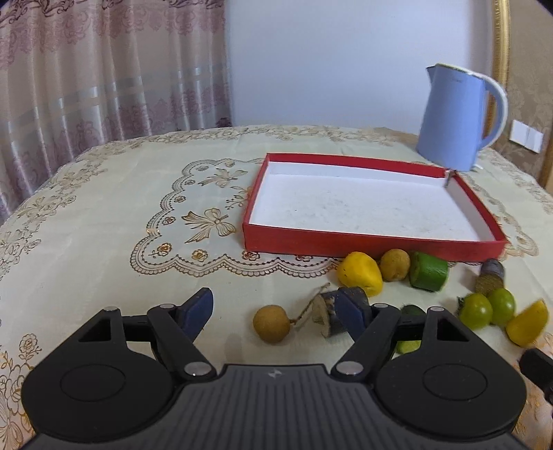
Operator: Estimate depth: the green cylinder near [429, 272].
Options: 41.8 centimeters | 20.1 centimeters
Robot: 20.1 centimeters
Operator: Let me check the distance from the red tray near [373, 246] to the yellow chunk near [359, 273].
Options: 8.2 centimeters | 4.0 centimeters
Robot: 4.0 centimeters
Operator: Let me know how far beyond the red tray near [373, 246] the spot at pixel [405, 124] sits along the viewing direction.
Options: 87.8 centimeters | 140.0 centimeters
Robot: 87.8 centimeters
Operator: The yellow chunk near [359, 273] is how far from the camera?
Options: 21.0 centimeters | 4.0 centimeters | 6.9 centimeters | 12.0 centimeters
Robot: 21.0 centimeters
